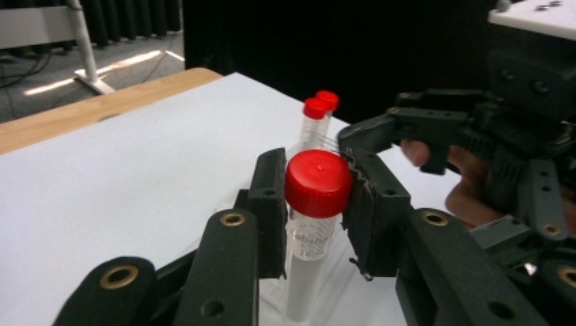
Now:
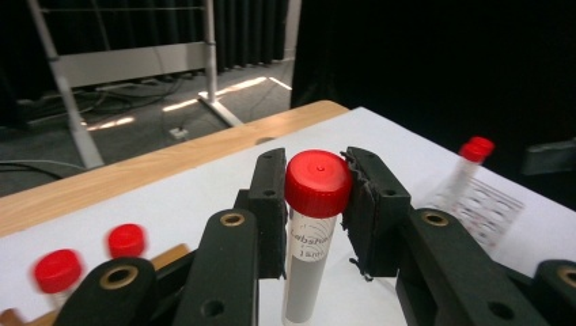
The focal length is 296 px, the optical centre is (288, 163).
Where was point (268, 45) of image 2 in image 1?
[159, 14]
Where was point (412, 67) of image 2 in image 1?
[304, 32]
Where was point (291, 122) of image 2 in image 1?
[149, 94]
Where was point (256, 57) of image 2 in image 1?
[146, 28]
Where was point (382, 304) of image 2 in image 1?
hidden
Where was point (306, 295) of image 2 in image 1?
moved
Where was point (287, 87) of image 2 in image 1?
[183, 60]
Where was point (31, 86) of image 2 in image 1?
out of view
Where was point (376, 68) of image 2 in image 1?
[271, 35]
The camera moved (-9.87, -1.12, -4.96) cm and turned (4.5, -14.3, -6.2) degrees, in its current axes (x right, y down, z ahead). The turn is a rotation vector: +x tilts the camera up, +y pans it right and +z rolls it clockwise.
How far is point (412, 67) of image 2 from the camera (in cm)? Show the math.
Same point in image 1: (304, 32)
Lens distortion: small
Corrected for the turn = (304, 32) rotated by (-4.5, 14.3, 6.2) degrees = (392, 60)
Shift in x = 392 - 412 = -20 px
Pixels from centre = 392 - 288 = 104 px
Depth = (focal length * move right - pixels from centre * move ahead) / shift = (296 * (-9.87) - 104 * (-4.96)) / (-20) = (-2921.52 - (-515.84)) / (-20) = -2405.68 / (-20) = 120.3 cm
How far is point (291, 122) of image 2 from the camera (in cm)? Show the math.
Same point in image 1: (149, 94)
Lens distortion: small
Corrected for the turn = (149, 94) rotated by (-4.5, 14.3, 6.2) degrees = (239, 113)
Shift in x = 239 - 291 = -52 px
Pixels from centre = 239 - 288 = -49 px
Depth = (focal length * move right - pixels from centre * move ahead) / shift = (296 * (-9.87) - (-49) * (-4.96)) / (-52) = (-2921.52 - 243.04) / (-52) = -3164.56 / (-52) = 60.9 cm
